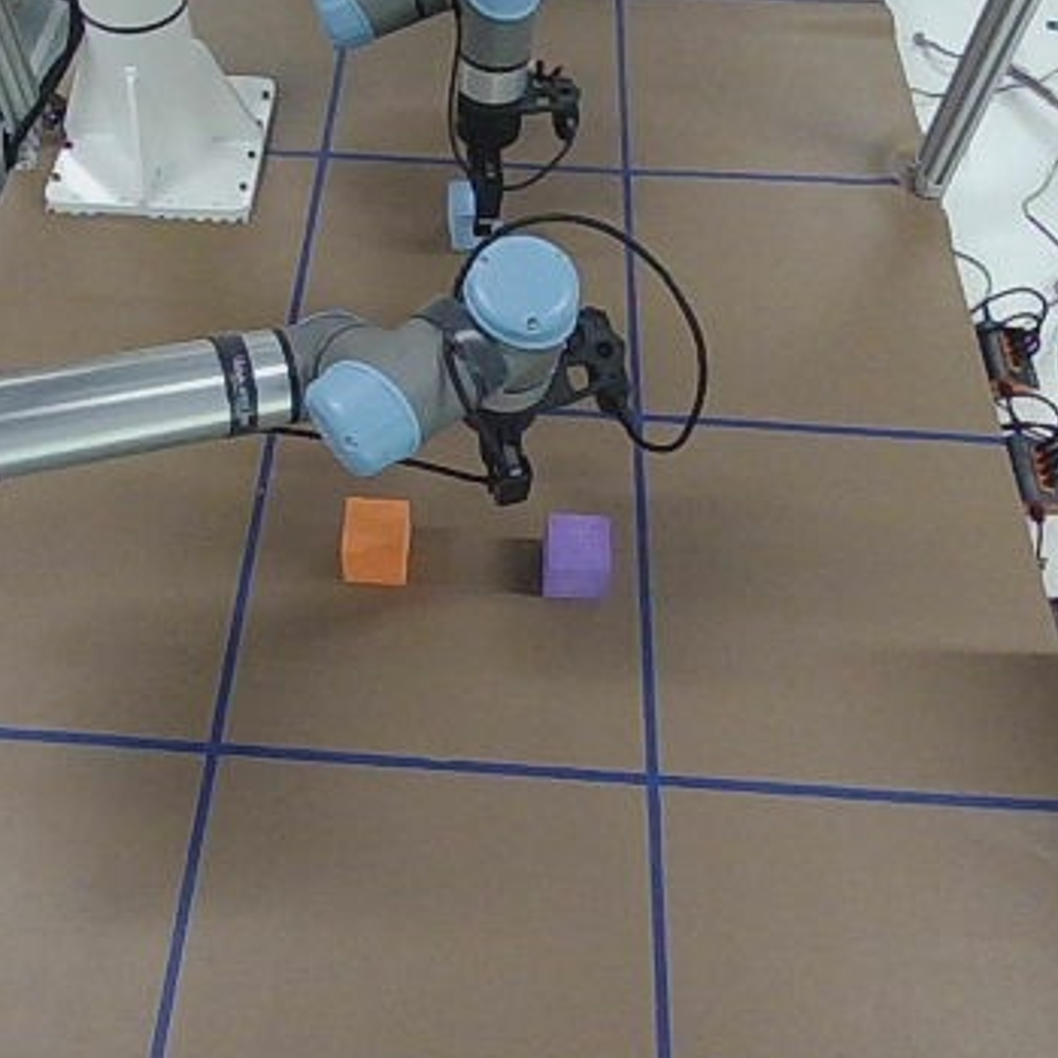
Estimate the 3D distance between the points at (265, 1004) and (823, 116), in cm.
127.5
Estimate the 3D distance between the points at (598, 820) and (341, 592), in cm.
32.4
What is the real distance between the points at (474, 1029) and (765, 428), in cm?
67.2
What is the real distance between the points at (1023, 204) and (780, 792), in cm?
100.9
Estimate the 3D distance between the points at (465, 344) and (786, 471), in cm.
59.3
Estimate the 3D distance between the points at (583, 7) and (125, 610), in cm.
112.0
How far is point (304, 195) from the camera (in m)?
1.44
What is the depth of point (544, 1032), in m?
0.89
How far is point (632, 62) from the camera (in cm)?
159.1
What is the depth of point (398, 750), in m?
1.02
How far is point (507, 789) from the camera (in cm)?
99.9
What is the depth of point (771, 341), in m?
1.30
